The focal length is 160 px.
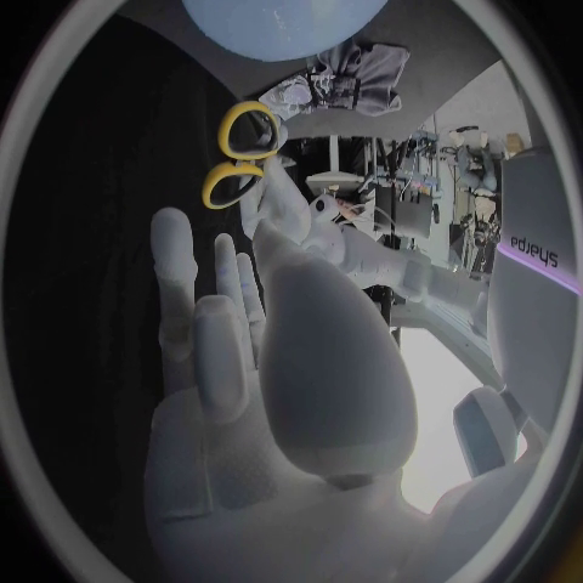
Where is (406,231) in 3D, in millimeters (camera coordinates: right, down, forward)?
(1069, -430, 1202)

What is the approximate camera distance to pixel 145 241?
41.2cm

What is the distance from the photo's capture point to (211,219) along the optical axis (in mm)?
762

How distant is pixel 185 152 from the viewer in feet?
1.716

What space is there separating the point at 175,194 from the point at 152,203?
118 millimetres

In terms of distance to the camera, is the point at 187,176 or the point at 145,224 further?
the point at 187,176

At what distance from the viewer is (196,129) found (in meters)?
0.550

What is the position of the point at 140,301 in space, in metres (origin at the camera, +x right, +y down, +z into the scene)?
(-0.485, 0.029, 0.408)

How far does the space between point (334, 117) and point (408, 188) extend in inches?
48.74

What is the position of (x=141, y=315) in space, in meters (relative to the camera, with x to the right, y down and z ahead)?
(-0.485, 0.064, 0.411)

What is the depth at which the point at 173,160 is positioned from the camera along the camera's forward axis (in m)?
0.472

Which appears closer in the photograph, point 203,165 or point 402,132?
point 402,132

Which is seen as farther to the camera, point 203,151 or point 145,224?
point 203,151

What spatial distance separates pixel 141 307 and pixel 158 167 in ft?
1.333

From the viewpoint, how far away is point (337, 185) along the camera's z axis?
1607 millimetres

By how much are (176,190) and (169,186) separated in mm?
39

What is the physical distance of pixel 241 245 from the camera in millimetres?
1051

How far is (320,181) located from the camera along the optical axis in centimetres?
153.6

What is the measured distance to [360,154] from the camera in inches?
61.87

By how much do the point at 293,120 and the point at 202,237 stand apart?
568 mm

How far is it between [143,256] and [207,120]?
2.113 ft
